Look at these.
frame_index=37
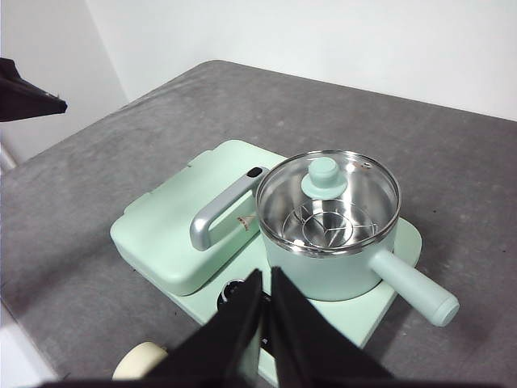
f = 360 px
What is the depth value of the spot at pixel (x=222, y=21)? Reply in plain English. 0.993 m, roughly.
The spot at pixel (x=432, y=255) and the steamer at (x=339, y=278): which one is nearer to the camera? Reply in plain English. That would be the steamer at (x=339, y=278).
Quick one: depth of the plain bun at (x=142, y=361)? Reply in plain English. Maybe 0.403 m.
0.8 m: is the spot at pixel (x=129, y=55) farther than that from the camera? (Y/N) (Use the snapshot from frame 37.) Y.
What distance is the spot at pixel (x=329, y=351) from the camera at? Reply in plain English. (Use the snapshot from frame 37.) The spot at pixel (x=329, y=351) sits about 0.074 m away.
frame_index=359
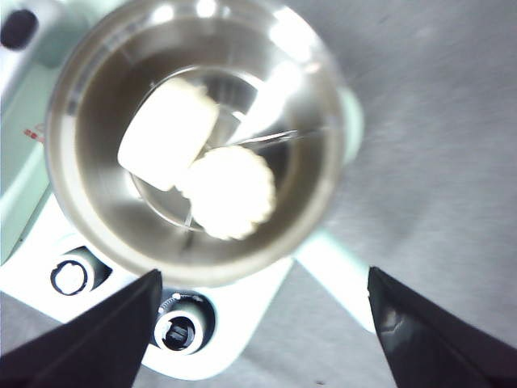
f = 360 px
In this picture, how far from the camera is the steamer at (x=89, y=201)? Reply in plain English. The camera is 0.192 m from the steamer at (x=89, y=201).
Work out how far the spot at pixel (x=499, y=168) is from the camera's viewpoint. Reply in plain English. Depth: 0.342 m.
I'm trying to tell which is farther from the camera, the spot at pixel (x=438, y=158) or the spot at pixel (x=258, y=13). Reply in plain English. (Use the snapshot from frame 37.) The spot at pixel (x=258, y=13) is farther.
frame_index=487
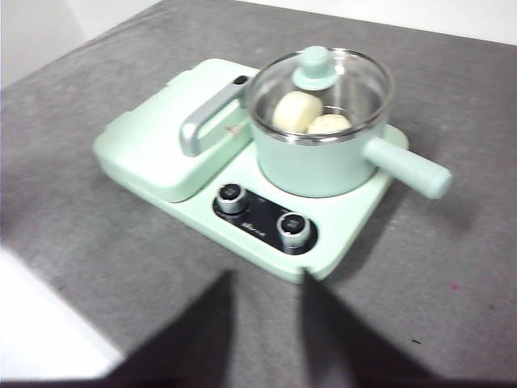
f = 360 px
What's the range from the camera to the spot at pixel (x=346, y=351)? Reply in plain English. Its depth is about 0.074 m.
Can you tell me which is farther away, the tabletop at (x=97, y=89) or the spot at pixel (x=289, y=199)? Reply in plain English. That's the tabletop at (x=97, y=89).
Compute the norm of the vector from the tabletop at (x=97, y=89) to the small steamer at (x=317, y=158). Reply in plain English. About 0.569 m.
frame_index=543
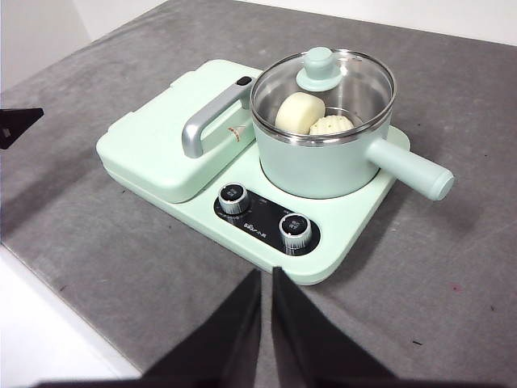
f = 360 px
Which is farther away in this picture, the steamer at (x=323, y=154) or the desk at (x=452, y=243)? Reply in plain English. The farther one is the desk.
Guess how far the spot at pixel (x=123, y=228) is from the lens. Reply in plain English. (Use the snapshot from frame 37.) 0.492 m or so.
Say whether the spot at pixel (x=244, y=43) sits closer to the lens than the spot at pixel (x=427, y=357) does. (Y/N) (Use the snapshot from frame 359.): N.
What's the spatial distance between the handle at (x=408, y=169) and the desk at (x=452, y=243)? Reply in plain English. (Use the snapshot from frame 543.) Roughly 0.135 m.
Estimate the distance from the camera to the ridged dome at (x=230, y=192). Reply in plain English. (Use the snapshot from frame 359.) 0.207 m, roughly.
